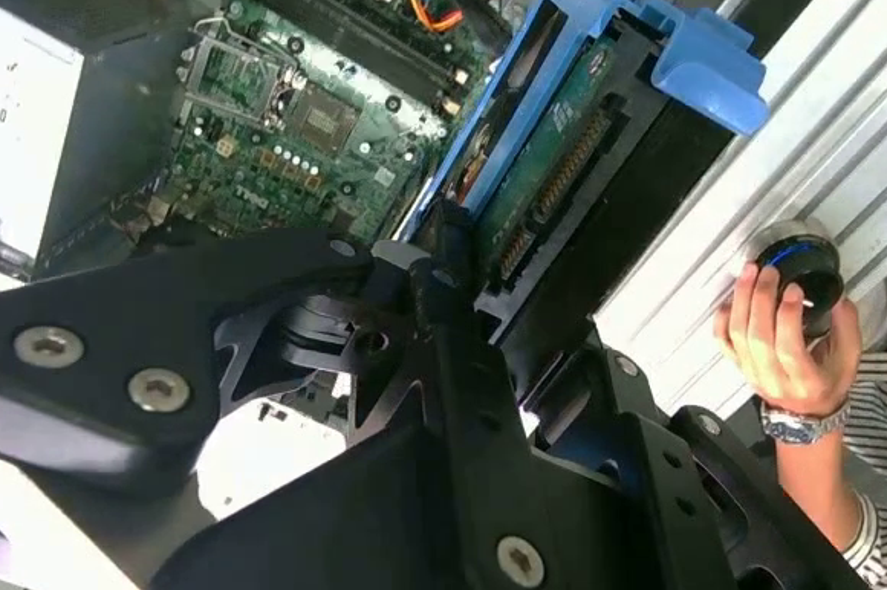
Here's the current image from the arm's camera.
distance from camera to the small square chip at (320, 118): 17 inches
